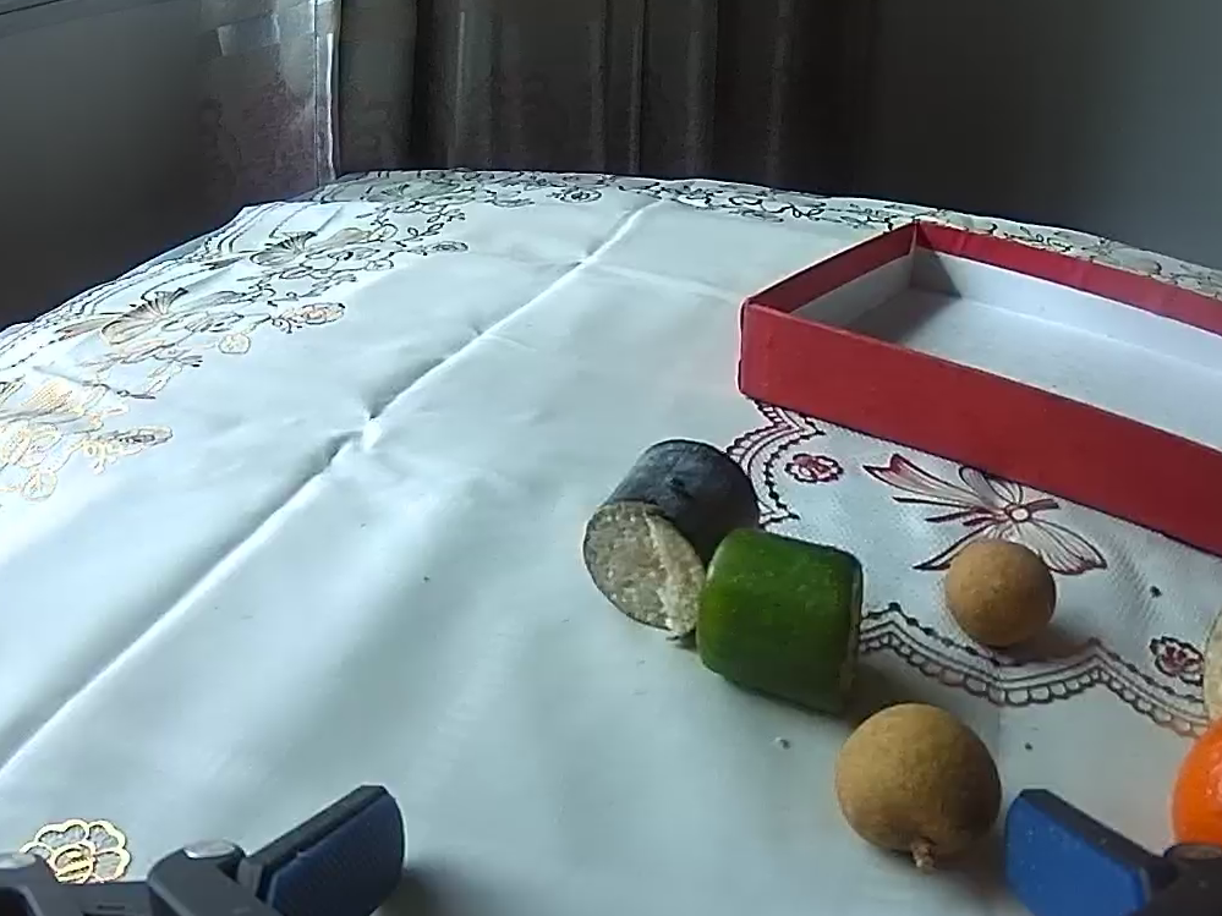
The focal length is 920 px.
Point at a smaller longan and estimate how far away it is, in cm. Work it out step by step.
Pixel: (999, 587)
Edge pixels: (967, 545), (1031, 636)
Span in the image = sqrt((1031 - 967)**2 + (636 - 545)**2) = 111 px
True span ~ 2.7 cm
Depth = focal length * true span / span in the image = 920 * 2.7 / 111 = 22.4 cm
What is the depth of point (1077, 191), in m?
1.09
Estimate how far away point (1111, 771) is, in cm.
18.2
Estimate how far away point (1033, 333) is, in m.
0.39
